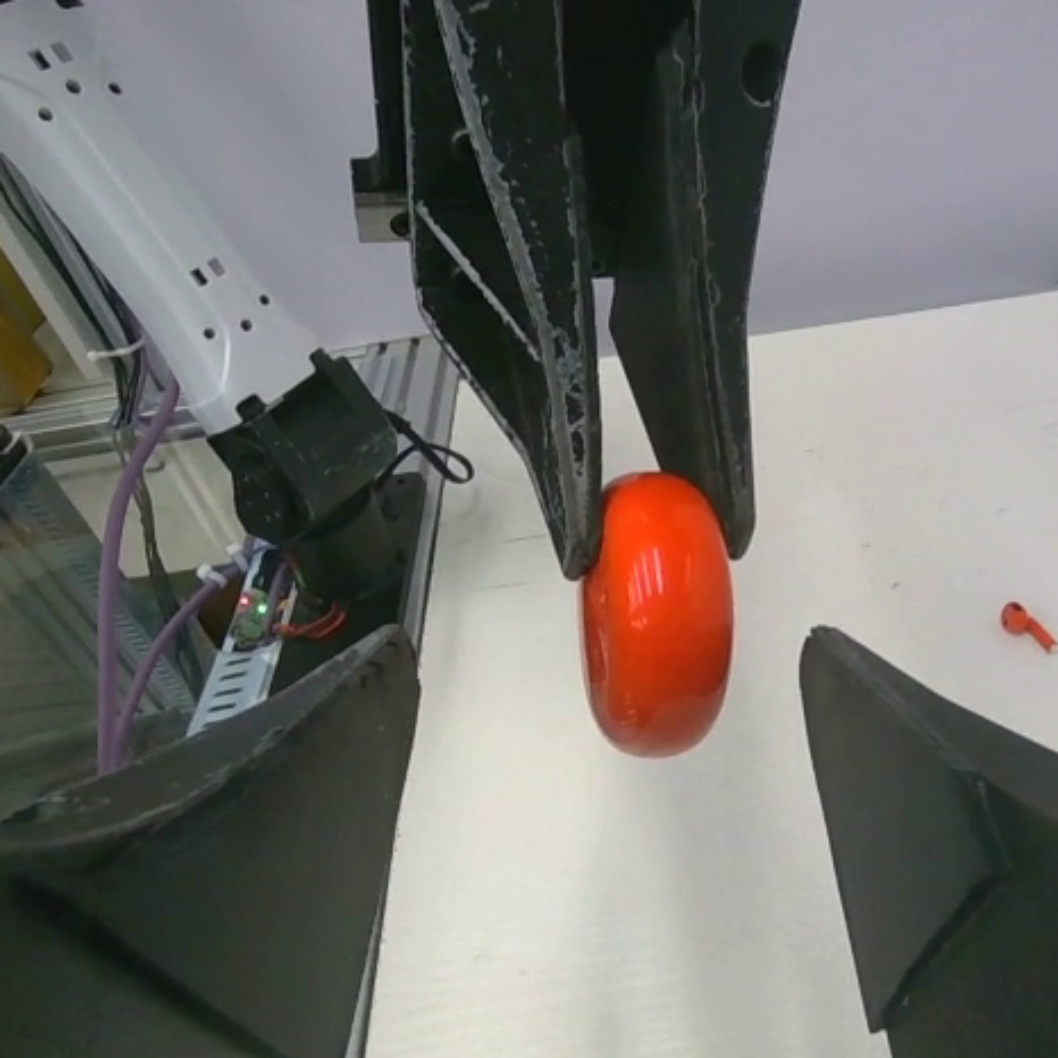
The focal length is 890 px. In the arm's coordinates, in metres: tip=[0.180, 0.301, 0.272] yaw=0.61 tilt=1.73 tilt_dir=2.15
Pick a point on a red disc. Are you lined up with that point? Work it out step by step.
Red disc: at (657, 614)
Spot straight below the gripper: (610, 644)
Gap right in the picture ≈ 0.010 m
Gap up in the picture ≈ -0.008 m, ignoring height (the point only appears above the landing spot because of the viewpoint)
Picture right, in the arm's axes = (cos(yaw), sin(yaw)) = (cos(0.61), sin(0.61)) = (0.820, 0.573)
Picture up, in the arm's axes = (-sin(yaw), cos(yaw)) = (-0.573, 0.820)
Move = gap right · picture right + gap up · picture up = 0.010 · (0.820, 0.573) + (-0.008) · (-0.573, 0.820) = (0.013, -0.001) m
Target = tip + move = (0.180, 0.301) + (0.013, -0.001) = (0.193, 0.300) m
Distance to move = √(0.013² + (-0.001)²) = 0.013 m
Lined up (within 0.02 m)? 0.013 < 0.02, so yes
